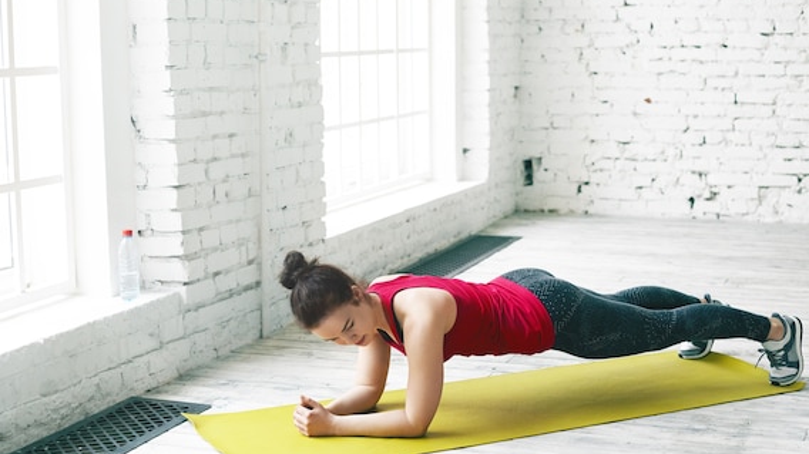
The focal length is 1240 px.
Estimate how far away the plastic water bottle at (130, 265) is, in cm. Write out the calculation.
Endpoints: (126, 229), (130, 300)
Physical span ≈ 21.7 cm
Span in the image = sqrt((130 - 126)^2 + (300 - 229)^2) = 71 px
Distance from the camera = focal length * physical span / span in the image = 1240 * 21.7 / 71 = 379.0 cm
